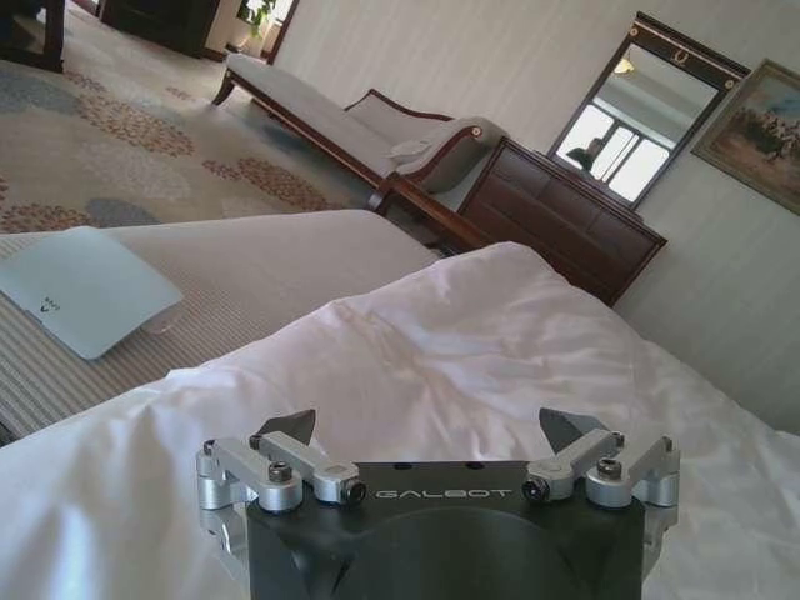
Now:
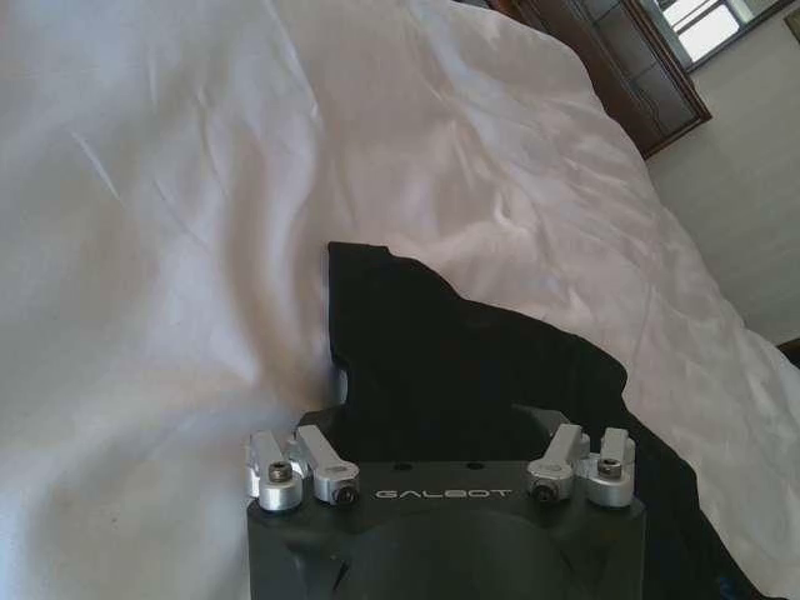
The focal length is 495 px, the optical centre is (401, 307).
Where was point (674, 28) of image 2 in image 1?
[604, 178]
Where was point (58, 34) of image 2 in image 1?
[197, 501]
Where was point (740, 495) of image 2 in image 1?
out of view
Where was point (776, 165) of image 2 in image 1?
[746, 260]
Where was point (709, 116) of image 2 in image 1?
[664, 241]
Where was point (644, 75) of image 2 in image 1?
[595, 224]
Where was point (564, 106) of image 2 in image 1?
[521, 307]
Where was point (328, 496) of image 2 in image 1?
moved
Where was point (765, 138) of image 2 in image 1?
[724, 241]
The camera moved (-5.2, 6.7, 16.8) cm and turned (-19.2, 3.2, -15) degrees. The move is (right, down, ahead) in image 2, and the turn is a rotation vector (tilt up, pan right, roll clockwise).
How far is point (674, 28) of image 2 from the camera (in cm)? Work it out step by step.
Same point in image 1: (604, 178)
Lens distortion: small
Corrected for the turn = (604, 178) rotated by (19.2, -3.2, 15) degrees = (650, 49)
Parallax in x = 650 − 674 = -24 px
Pixels from centre = 650 − 401 = 249 px
Depth = (focal length × move right − pixels from centre × move ahead) / parallax = (495 × (-5.2) − 249 × 16.8) / (-24) = (-2574 − 4183.2) / (-24) = -6757.2 / (-24) = 281.6 cm
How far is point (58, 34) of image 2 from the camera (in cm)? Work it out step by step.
Same point in image 1: (197, 501)
Lens distortion: small
Corrected for the turn = (197, 501) rotated by (19.2, -3.2, 15) degrees = (155, 270)
Parallax in y = 270 − 34 = 236 px
Pixels from centre = 270 − 307 = -37 px
Depth = (focal length × move down − pixels from centre × move ahead) / parallax = (495 × 6.7 − (-37) × 16.8) / 236 = (3316.5 − (-621.6)) / 236 = 3938.1 / 236 = 16.7 cm
